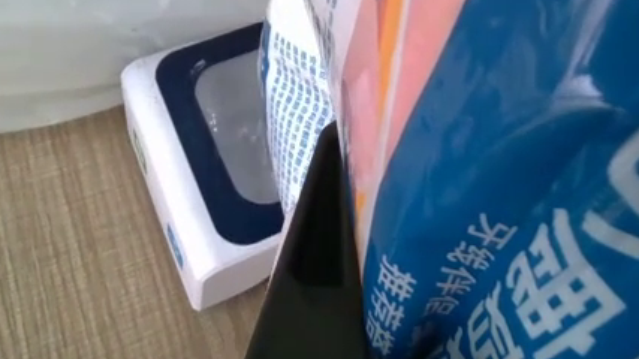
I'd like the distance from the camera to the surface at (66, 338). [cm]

18.8 centimetres.

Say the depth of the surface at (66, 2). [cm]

16.4 centimetres.

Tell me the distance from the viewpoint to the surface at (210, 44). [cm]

20.8 centimetres.

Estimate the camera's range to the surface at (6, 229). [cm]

20.0 centimetres.

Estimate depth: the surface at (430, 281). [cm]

6.7 centimetres.

